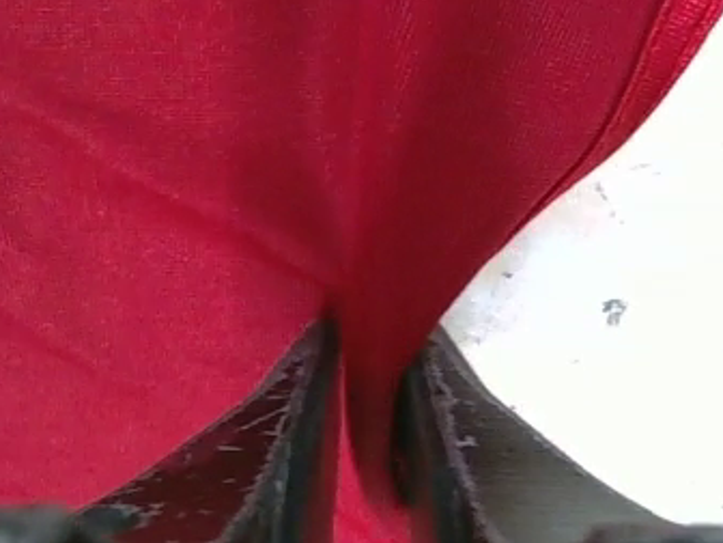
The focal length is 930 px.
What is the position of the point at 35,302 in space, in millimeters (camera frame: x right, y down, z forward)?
(-50, 5, 144)

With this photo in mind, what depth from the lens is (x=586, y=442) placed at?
16.7 cm

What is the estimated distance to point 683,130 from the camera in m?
0.127

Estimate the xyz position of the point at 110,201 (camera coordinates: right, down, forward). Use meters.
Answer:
(-0.035, -0.010, 0.133)

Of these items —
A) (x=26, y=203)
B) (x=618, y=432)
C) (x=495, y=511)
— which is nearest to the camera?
(x=495, y=511)

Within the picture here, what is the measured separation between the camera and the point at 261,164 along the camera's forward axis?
12.7 centimetres

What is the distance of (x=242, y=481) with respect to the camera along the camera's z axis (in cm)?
8.3

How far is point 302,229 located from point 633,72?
0.050 meters

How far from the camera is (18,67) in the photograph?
0.397 feet

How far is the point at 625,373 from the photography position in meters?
0.156

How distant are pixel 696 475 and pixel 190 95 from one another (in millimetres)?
114

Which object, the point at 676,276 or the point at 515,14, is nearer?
the point at 515,14

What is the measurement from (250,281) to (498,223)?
0.037 m

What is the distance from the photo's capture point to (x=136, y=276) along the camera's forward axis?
0.140 metres

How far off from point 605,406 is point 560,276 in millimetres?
30

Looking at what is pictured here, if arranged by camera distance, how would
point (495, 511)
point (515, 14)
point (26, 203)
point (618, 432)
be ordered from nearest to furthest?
point (495, 511), point (515, 14), point (26, 203), point (618, 432)

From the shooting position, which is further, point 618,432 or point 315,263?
point 618,432

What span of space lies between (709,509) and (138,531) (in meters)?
0.138

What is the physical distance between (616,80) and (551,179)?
1.7 centimetres

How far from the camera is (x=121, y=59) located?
0.391 feet

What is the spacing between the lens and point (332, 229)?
5.25 inches

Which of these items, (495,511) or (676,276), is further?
(676,276)

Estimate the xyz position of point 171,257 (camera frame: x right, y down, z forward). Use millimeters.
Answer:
(-28, -2, 137)
